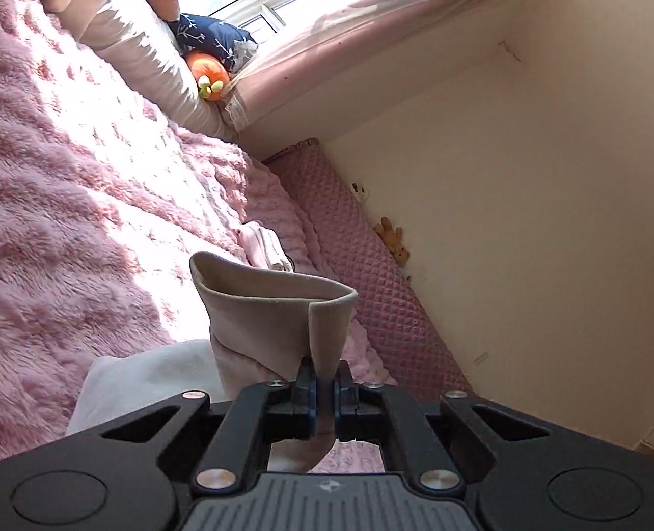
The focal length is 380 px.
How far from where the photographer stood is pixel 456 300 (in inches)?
84.96

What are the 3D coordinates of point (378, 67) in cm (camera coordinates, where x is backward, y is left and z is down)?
(-170.4, -25.5, -99.1)

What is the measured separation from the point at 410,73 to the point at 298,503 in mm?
2231

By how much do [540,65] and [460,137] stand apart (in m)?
0.756

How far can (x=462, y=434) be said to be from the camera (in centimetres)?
7.7

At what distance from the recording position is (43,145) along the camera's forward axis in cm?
33.6

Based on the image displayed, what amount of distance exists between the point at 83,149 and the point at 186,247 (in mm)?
271

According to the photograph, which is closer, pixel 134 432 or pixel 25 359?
pixel 134 432

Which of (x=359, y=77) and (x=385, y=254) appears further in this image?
(x=385, y=254)

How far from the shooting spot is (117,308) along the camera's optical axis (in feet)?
1.152

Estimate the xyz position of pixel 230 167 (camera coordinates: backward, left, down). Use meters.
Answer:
(-1.249, 0.331, -0.339)

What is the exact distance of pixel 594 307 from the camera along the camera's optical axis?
202.0cm

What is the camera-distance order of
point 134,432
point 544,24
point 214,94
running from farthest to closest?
point 544,24, point 214,94, point 134,432

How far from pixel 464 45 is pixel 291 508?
238.3 centimetres

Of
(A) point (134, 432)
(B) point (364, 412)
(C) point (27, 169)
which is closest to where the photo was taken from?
(A) point (134, 432)

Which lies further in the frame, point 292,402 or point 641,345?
point 641,345

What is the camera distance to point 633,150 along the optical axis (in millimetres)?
1541

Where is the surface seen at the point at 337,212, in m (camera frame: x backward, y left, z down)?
(-2.020, -0.056, -0.286)

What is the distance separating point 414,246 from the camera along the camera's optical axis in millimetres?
2195

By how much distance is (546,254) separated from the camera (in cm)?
209.0

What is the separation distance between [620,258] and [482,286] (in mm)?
1029

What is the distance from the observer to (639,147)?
1.481 m

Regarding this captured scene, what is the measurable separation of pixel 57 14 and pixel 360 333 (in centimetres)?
166.8
